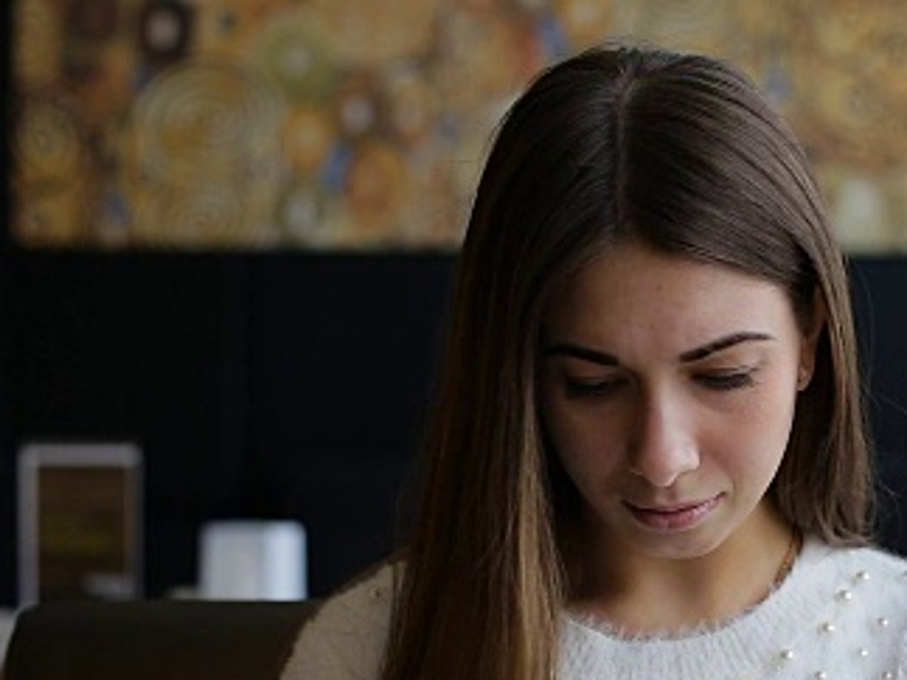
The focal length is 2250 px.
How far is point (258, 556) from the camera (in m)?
3.68
